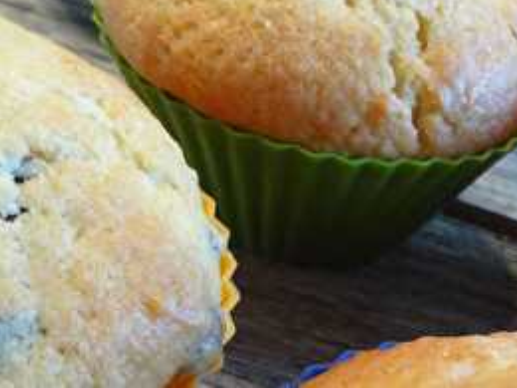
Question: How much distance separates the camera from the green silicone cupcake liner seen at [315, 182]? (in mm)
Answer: The camera's distance to the green silicone cupcake liner seen at [315, 182] comes out to 265 mm.

